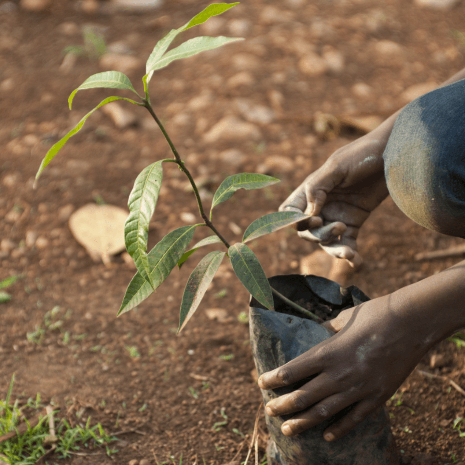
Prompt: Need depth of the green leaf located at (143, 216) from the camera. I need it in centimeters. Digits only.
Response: 67.1

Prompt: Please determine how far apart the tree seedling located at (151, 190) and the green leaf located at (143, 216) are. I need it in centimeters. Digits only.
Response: 3.1

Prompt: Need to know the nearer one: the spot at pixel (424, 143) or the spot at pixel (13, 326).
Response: spot at pixel (424, 143)

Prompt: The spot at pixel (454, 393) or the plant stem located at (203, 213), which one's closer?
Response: plant stem located at (203, 213)

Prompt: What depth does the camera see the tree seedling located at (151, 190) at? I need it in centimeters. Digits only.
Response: 68.7

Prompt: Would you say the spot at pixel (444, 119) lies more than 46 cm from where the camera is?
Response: Yep.

